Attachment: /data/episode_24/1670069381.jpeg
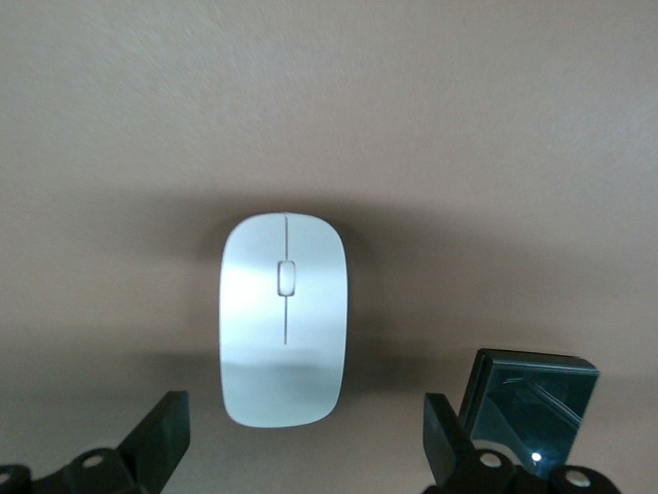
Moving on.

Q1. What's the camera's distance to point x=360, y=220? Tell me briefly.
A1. It's about 193mm away.

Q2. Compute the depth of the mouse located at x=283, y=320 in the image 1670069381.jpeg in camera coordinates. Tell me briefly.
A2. The mouse located at x=283, y=320 in the image 1670069381.jpeg sits about 172mm away.

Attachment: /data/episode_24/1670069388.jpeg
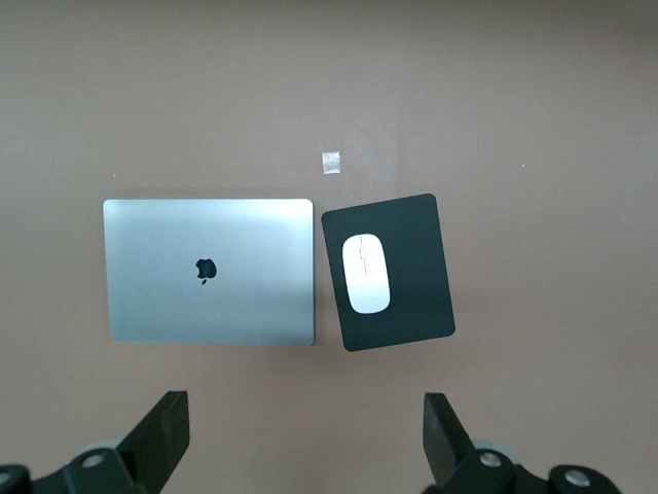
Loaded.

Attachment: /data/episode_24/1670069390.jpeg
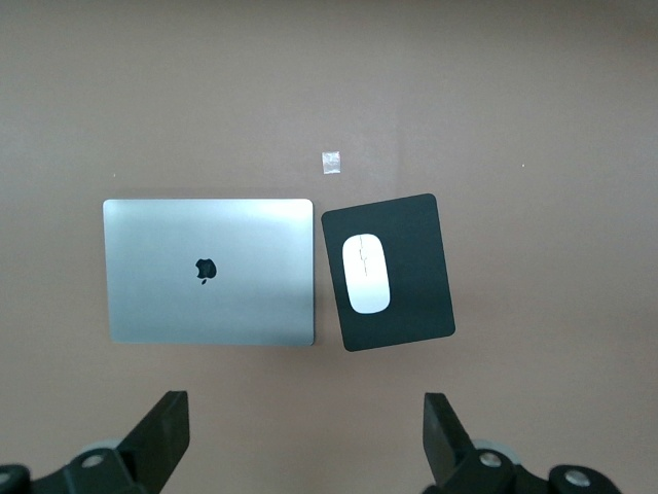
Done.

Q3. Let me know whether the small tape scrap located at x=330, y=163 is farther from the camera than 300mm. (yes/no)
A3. Yes

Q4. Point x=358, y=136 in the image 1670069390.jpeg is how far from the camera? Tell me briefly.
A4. Around 547mm.

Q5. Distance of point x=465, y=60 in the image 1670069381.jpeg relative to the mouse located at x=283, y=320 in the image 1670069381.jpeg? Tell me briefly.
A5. Roughly 143mm in a straight line.

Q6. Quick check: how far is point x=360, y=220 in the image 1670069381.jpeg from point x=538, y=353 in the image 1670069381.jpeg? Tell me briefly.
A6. Around 137mm.

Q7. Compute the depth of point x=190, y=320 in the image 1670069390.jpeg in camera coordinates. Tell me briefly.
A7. 579mm or so.

